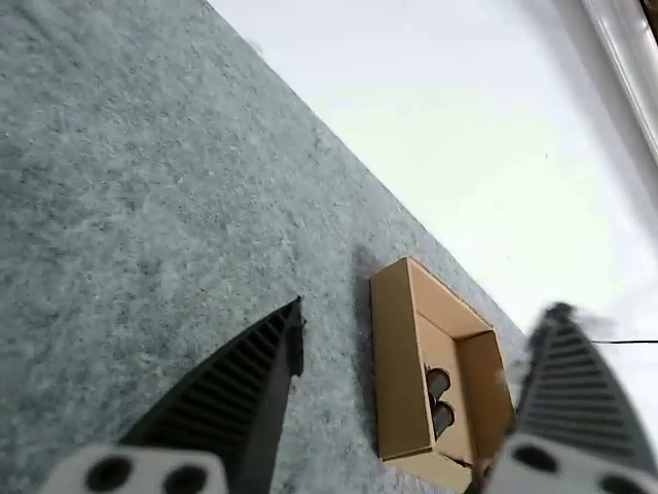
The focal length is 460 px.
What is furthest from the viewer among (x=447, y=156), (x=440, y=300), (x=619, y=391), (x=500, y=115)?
(x=447, y=156)

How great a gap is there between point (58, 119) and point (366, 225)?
0.887 feet

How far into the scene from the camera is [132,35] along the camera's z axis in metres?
0.295

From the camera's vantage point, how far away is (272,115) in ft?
1.278

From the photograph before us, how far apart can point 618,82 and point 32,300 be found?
0.478 m

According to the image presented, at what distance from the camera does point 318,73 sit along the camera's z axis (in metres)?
0.428

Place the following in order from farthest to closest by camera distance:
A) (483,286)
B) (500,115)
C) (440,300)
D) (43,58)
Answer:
(483,286)
(500,115)
(440,300)
(43,58)

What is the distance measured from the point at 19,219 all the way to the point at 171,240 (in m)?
0.071

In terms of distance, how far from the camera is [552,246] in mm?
564

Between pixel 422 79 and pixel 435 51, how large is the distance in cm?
2.7

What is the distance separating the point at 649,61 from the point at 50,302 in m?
0.468

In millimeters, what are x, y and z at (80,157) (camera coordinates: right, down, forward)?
(-119, -43, 223)

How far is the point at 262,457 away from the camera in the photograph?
93mm

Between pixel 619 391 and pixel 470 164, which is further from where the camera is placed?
pixel 470 164

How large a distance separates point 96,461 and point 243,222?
9.03 inches

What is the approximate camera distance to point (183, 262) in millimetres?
243

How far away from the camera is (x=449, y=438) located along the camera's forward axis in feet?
1.217

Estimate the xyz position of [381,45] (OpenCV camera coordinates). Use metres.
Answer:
(0.046, -0.176, 0.407)

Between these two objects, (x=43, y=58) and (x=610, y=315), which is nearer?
(x=43, y=58)

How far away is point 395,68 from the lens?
420 mm

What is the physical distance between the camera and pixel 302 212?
0.356 m

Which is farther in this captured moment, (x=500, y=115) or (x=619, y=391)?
(x=500, y=115)

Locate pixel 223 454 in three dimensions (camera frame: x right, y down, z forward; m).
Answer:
(-0.018, 0.036, 0.080)
